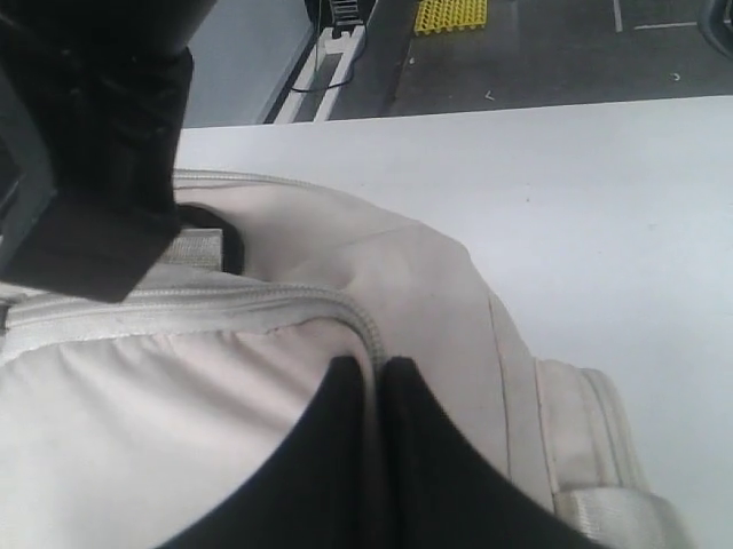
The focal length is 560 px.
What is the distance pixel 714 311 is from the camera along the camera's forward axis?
1.118 ft

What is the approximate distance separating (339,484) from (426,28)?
2035 mm

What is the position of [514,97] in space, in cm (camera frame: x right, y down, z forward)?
(41.0, -41.4, 154.5)

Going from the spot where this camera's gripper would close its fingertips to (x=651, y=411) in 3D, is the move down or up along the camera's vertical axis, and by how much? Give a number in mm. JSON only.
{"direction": "down", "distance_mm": 54}

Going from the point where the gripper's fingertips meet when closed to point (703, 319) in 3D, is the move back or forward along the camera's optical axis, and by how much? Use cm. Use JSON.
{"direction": "forward", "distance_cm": 21.9}

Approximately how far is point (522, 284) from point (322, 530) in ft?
1.12

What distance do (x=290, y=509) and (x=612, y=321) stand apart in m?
0.33

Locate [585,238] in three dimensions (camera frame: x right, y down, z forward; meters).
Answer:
(0.158, -0.008, 0.404)

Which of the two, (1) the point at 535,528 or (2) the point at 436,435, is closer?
(1) the point at 535,528

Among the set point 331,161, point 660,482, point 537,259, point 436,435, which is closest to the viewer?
point 436,435

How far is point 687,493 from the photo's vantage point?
269 millimetres

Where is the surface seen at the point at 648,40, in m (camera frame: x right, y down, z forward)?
(0.786, -0.578, 1.576)

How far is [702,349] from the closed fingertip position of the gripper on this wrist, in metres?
0.28

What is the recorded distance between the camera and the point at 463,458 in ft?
0.26

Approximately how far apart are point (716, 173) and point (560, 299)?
16.8 centimetres

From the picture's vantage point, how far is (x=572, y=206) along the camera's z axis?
431 millimetres

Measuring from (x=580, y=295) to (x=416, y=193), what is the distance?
0.17 m

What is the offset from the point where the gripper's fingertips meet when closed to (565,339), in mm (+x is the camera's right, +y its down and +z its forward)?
(120, 23, 225)

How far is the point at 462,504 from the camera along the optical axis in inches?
2.61

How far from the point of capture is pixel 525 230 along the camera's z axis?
16.63 inches

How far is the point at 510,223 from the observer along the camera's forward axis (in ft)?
1.41

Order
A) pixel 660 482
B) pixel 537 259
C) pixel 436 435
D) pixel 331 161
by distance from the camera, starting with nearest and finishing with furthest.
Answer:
pixel 436 435
pixel 660 482
pixel 537 259
pixel 331 161

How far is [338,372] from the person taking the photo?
0.10 metres

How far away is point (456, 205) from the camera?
18.08 inches

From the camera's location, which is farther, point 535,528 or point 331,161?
point 331,161

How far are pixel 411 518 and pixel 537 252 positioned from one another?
0.36 m

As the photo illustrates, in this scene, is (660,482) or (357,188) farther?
(357,188)
